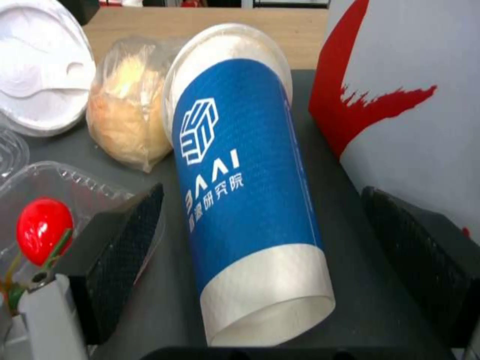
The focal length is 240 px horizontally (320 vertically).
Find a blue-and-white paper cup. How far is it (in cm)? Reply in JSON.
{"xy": [264, 284], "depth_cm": 8.5}
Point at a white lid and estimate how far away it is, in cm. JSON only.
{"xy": [47, 64], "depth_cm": 19.7}
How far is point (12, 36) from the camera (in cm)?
17.9
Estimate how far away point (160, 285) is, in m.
0.145
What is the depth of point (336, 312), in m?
0.139
